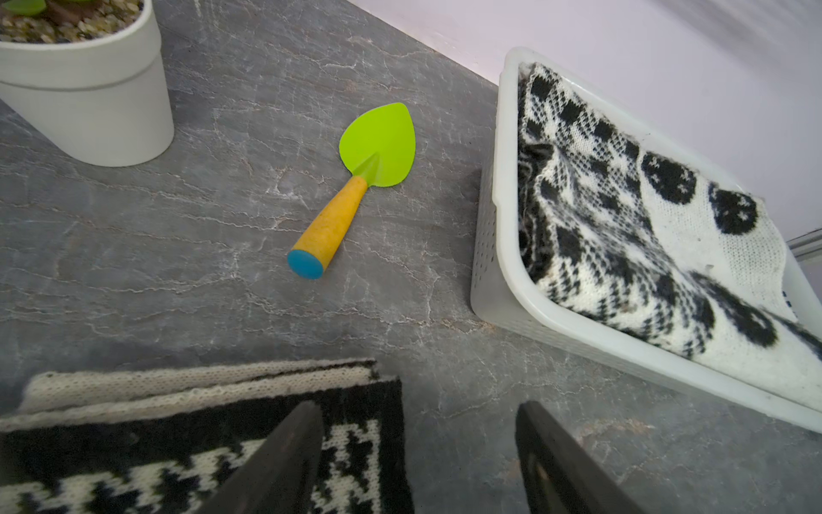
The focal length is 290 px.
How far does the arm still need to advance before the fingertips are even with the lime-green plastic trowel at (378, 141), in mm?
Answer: 245mm.
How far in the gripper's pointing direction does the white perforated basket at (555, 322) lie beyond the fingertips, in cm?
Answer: 5.2cm.
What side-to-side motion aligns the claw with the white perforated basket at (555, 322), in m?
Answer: 0.071m right.
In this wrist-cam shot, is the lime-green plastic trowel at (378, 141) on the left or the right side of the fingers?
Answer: Left.
